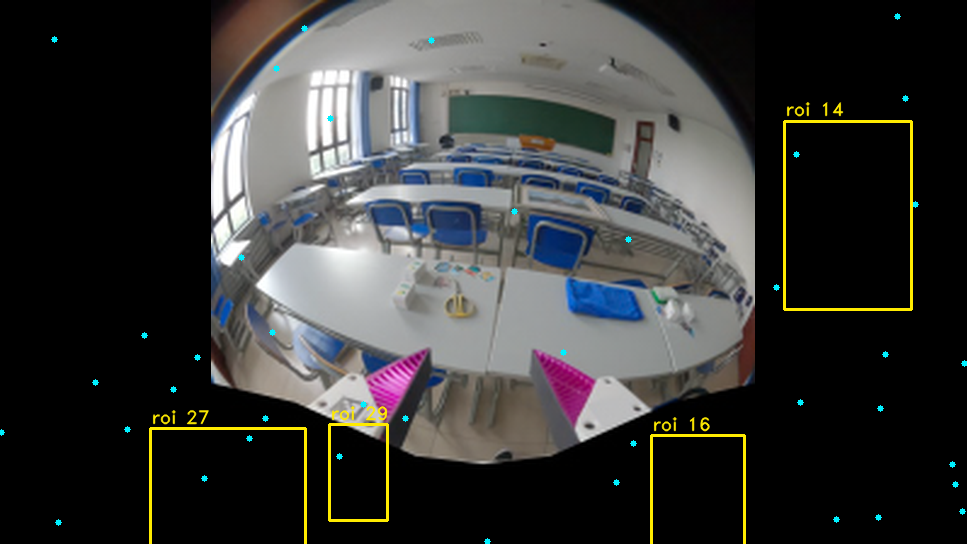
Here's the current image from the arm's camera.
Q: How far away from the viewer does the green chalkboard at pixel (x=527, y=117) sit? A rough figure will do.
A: 509 cm.
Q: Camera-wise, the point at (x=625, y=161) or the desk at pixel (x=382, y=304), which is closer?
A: The desk at pixel (x=382, y=304).
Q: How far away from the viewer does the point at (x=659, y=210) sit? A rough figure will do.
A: 330 cm.
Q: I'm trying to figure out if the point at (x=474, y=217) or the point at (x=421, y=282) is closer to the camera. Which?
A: The point at (x=421, y=282).
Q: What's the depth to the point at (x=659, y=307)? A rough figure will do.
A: 61 cm.
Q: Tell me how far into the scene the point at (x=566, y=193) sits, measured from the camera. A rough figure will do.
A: 151 cm.
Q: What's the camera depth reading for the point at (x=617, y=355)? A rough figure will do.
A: 47 cm.
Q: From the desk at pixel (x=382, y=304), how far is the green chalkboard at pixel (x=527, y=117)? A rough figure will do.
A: 675 cm.
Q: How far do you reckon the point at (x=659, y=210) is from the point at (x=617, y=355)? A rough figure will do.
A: 479 cm.
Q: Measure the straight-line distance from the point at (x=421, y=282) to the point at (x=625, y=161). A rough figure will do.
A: 750 cm.
